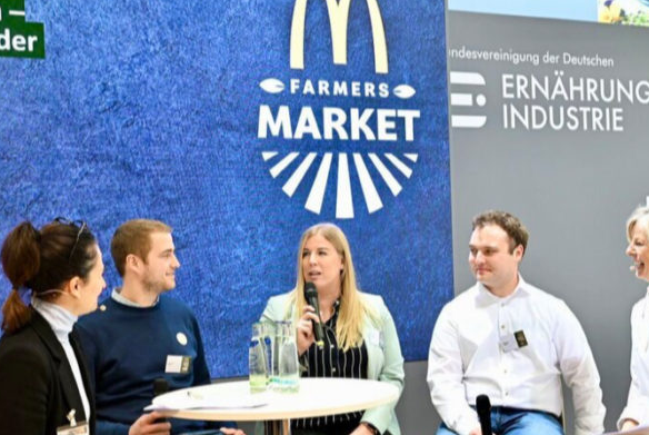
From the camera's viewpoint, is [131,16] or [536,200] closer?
[131,16]

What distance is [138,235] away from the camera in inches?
139

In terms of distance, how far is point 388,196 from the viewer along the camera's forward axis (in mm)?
4286

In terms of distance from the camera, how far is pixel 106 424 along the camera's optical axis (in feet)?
10.7

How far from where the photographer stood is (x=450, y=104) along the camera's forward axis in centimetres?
472

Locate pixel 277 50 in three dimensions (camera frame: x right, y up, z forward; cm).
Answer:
(-18, 62, 413)

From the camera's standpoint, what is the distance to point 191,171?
3.94 meters

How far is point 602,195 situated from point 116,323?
272cm

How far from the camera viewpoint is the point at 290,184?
412 cm

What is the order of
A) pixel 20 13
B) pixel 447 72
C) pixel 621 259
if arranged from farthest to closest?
pixel 621 259 > pixel 447 72 > pixel 20 13

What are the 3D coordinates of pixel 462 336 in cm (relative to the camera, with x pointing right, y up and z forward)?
(48, -41, 381)

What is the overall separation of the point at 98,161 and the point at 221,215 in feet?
1.59

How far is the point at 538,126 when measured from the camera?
508 cm

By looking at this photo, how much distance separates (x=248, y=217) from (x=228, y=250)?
0.48 feet

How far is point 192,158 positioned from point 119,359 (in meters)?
0.87

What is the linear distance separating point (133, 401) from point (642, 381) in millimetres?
1569

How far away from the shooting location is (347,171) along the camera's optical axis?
4233 millimetres

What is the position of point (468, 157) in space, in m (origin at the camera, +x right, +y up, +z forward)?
(0.64, 0.27, 4.90)

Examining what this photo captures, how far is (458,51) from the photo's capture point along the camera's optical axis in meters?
4.89

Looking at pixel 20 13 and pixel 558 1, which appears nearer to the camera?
pixel 20 13

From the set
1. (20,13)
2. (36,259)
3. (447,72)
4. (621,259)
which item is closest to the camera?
(36,259)

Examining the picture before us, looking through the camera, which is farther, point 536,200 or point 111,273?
point 536,200

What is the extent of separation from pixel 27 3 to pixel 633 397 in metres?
2.33
